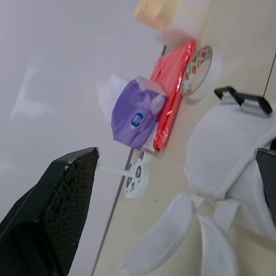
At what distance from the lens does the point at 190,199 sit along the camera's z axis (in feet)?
0.598

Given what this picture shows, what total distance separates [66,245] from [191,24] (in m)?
0.406

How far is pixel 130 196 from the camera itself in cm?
43.7

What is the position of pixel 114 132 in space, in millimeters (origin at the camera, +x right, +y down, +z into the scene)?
(-42, -9, 416)

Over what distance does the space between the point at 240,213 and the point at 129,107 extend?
11.40 inches

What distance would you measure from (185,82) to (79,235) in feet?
1.077

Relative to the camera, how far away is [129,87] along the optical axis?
15.99 inches

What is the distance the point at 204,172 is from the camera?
165 millimetres

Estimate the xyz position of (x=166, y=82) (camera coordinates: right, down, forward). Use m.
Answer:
(0.054, -0.103, 0.422)

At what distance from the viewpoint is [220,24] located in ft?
1.096

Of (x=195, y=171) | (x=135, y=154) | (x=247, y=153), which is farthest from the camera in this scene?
(x=135, y=154)

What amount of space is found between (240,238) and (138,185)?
0.833 feet

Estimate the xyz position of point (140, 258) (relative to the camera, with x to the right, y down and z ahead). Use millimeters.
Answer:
(2, 87, 160)

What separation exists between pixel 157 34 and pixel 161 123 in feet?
0.635

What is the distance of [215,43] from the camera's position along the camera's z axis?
331mm

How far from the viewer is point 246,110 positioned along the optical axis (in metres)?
0.155

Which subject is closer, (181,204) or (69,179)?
(69,179)

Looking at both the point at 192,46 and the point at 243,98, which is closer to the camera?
the point at 243,98

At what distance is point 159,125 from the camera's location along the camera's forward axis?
387 millimetres

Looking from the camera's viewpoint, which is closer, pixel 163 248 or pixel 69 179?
pixel 69 179

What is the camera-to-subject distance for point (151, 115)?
15.48 inches

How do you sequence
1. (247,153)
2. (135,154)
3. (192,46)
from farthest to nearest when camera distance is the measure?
(135,154) → (192,46) → (247,153)

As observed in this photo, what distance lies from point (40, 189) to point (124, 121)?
34.2 cm
